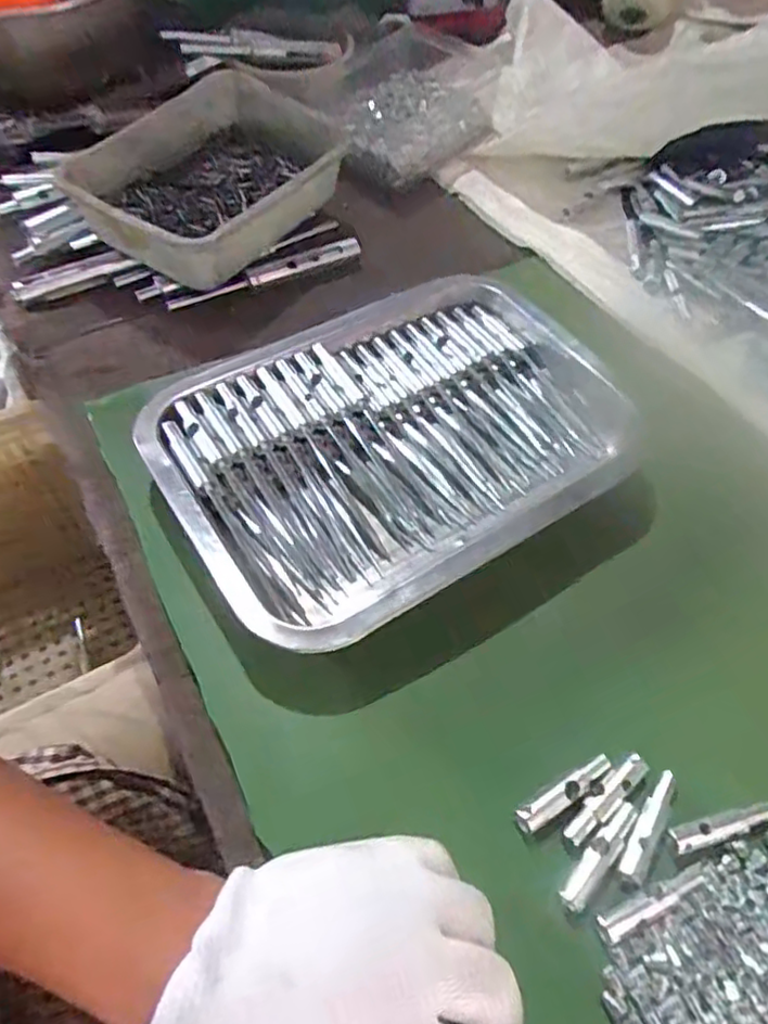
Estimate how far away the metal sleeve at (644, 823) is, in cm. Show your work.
Opposite edges: (670, 770), (626, 886)
Real span ≈ 5.5 cm
Span in pixels = sqrt((670 - 626)^2 + (886 - 770)^2) = 124 px
Focal length ≈ 690 px
Distance = focal length * real span / span in pixels = 690 * 5.5 / 124 = 30.6 cm
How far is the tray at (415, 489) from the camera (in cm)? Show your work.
Opposite edges: (203, 566), (579, 341)
Real span ≈ 25.4 cm
Span in pixels = sqrt((579 - 203)^2 + (566 - 341)^2) = 438 px
Distance = focal length * real span / span in pixels = 690 * 25.4 / 438 = 40.0 cm
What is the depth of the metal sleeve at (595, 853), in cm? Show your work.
Opposite edges: (633, 804), (566, 909)
Real span ≈ 5.4 cm
Span in pixels = sqrt((633 - 566)^2 + (909 - 804)^2) = 125 px
Distance = focal length * real span / span in pixels = 690 * 5.4 / 125 = 29.8 cm
